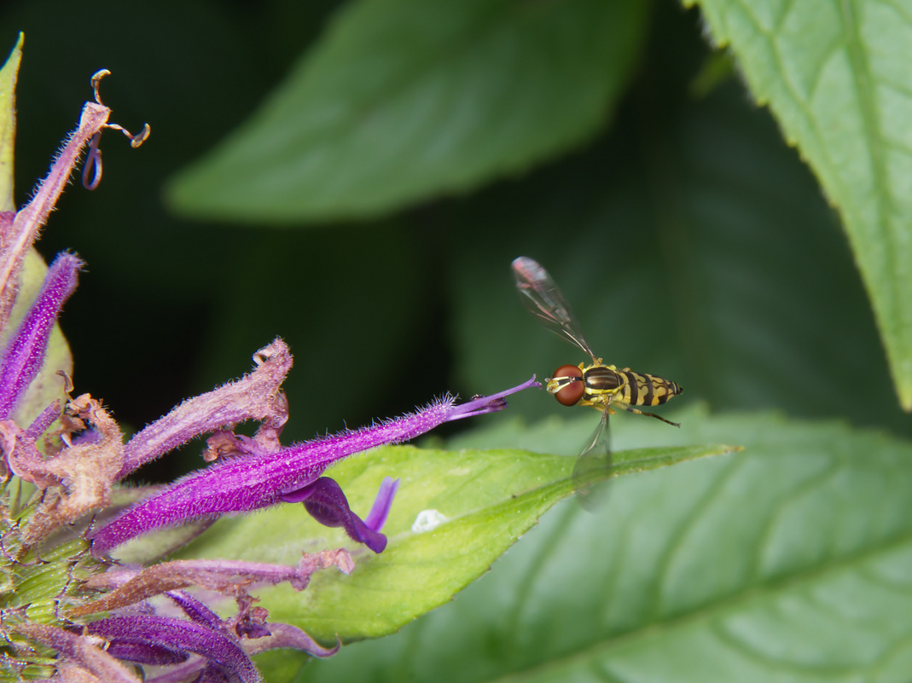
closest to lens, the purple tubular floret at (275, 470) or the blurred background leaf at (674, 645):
the purple tubular floret
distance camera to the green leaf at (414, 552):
8.8 centimetres
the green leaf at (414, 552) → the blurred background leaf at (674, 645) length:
3.4 centimetres
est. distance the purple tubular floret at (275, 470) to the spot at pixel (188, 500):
0.5 centimetres
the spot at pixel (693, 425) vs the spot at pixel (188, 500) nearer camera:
the spot at pixel (188, 500)
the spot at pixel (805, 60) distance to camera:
9.7 centimetres
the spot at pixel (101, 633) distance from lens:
8.8 centimetres
